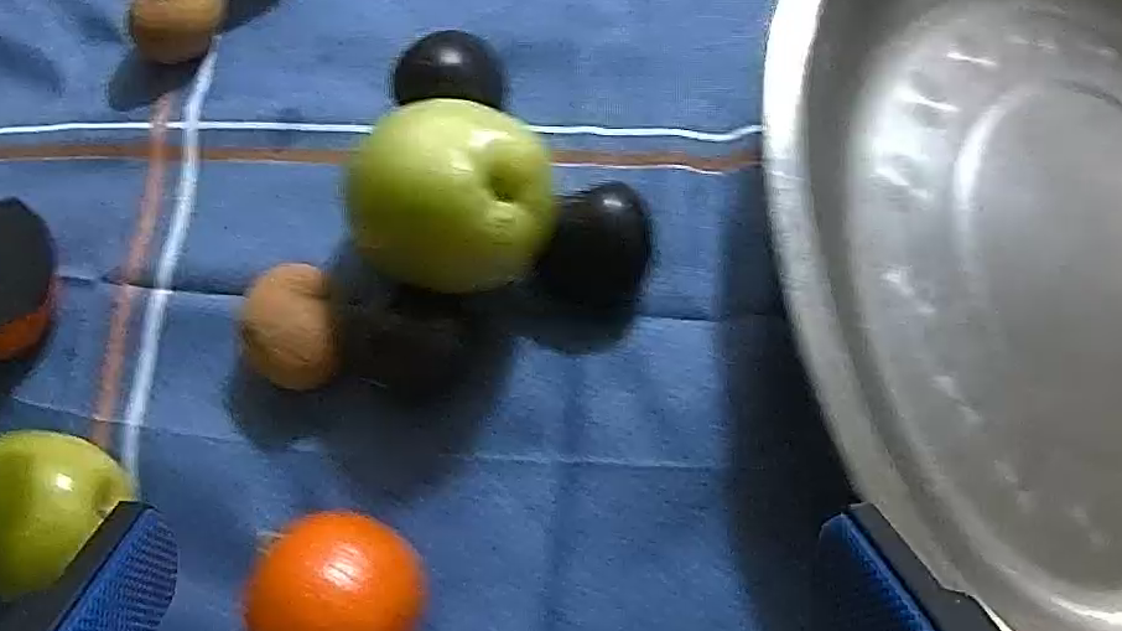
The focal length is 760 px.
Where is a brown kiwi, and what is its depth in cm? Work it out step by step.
Location: (287, 324)
Endpoints: (280, 264), (296, 392)
Size in the image = √((296 - 280)² + (392 - 264)²) = 129 px
Physical size ≈ 2.7 cm
Depth = focal length × physical size / size in the image = 760 × 2.7 / 129 = 15.9 cm
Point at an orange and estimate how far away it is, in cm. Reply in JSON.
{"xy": [334, 603], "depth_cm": 12.3}
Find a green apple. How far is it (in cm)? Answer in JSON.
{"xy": [452, 194], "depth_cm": 12.8}
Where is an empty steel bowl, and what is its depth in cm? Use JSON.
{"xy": [1078, 259], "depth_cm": 15.8}
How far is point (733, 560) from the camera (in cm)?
14.5
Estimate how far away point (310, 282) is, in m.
0.154
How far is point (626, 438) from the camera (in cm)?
15.4
